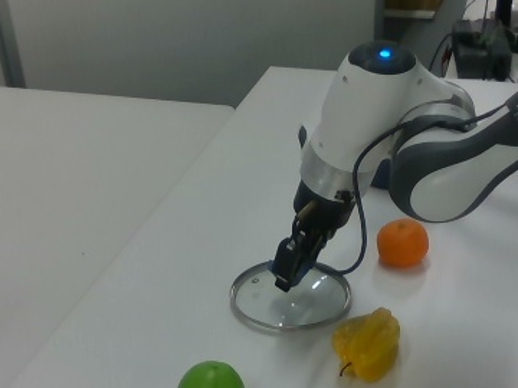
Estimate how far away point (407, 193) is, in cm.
92.1
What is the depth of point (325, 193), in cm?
103.2
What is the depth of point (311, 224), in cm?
107.9
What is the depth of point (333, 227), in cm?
108.0
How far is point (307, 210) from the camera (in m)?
1.07
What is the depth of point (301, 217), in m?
1.08
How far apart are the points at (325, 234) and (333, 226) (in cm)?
6.2
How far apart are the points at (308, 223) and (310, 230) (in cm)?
1.1
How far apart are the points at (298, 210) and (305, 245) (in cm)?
4.7
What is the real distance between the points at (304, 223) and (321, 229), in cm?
2.2
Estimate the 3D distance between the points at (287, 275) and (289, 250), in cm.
4.4
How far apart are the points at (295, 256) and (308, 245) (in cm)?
3.8
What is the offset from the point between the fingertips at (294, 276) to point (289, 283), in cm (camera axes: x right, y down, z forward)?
-0.9, 1.1, -4.0
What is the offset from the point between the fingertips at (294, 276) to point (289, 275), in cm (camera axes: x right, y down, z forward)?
-1.2, 0.1, -8.1
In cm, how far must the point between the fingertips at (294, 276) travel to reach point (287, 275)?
8.5
